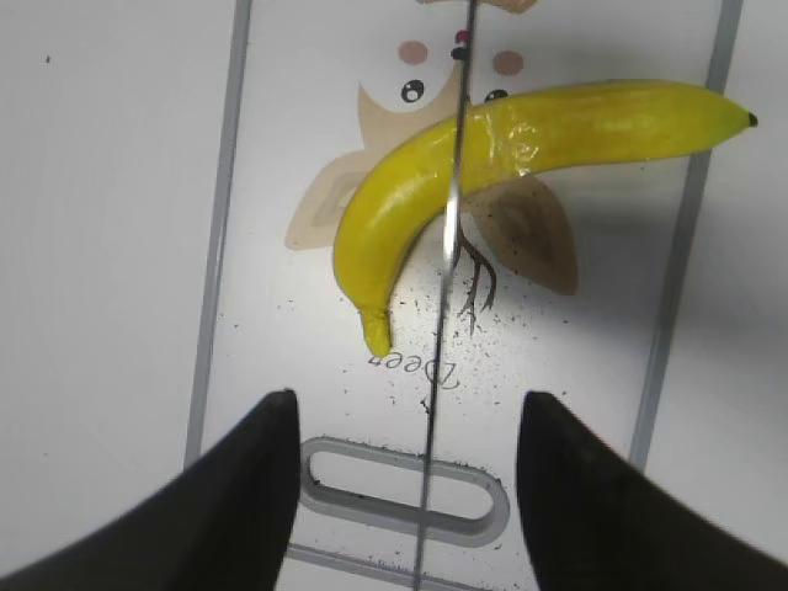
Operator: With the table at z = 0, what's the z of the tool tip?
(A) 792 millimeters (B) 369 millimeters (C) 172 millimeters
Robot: (C)
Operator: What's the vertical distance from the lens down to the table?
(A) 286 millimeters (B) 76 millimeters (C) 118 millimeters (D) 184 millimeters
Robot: (A)
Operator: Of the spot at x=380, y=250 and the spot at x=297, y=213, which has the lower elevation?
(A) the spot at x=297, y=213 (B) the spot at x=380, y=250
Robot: (A)
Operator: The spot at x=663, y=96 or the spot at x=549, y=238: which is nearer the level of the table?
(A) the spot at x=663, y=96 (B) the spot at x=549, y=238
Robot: (B)
